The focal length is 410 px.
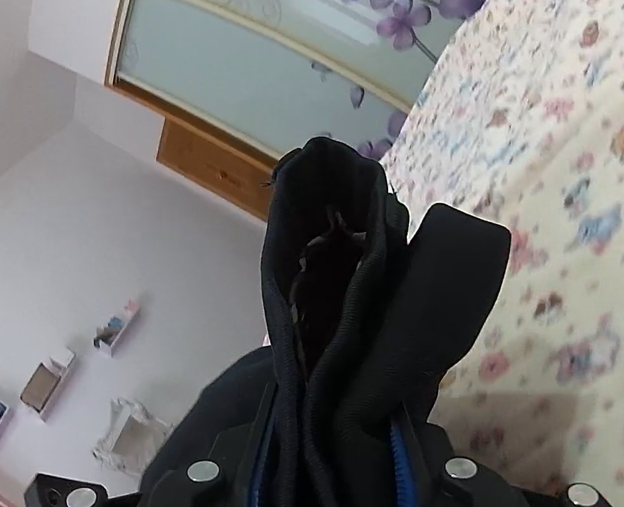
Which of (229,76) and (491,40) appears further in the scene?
(229,76)

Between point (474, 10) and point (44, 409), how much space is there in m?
3.197

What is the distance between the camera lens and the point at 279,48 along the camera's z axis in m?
2.062

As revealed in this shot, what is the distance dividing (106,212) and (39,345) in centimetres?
128.5

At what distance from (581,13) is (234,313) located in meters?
2.979

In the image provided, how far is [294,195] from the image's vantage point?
0.118 m

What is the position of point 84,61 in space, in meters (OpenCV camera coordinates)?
(-1.630, -1.395, 2.373)

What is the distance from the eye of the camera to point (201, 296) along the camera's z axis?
3061mm

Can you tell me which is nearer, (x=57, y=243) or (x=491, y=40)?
(x=491, y=40)

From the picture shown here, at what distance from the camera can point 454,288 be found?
10.6cm

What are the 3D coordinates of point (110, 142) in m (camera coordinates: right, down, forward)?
(-1.973, -1.119, 3.584)

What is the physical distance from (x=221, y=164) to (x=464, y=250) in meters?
3.472

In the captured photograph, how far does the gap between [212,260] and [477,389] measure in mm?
3192

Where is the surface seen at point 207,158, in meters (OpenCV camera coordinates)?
(-0.896, -0.826, 3.386)

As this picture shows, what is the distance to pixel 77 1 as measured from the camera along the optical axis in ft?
6.693

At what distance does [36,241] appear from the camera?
8.716 feet

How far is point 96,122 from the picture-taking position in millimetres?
3451

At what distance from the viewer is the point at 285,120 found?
7.775 ft

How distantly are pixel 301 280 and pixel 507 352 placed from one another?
191 millimetres

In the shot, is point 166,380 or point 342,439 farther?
point 166,380

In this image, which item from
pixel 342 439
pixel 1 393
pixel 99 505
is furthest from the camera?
pixel 1 393

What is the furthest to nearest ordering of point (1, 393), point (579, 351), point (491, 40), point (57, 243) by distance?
point (57, 243), point (1, 393), point (491, 40), point (579, 351)

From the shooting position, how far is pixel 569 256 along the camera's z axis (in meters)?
0.226
